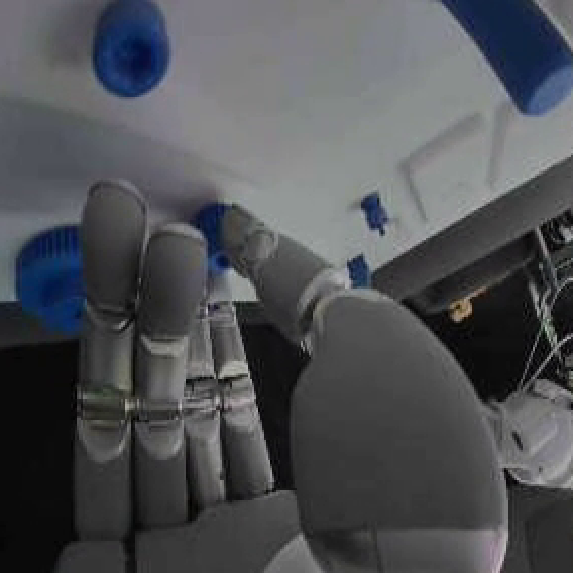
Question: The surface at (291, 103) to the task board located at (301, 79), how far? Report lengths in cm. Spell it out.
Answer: one centimetre

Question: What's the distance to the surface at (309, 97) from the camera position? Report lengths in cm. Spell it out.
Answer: nine centimetres

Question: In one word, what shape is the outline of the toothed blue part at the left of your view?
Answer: Round

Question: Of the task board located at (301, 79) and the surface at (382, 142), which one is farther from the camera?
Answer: the surface at (382, 142)

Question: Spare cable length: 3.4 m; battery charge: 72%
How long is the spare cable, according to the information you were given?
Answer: 3.4 m

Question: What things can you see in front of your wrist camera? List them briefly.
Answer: Robotic fingers, a white board, blue plastic parts, wires

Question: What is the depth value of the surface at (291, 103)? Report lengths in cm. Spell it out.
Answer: nine centimetres

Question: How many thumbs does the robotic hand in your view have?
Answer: One

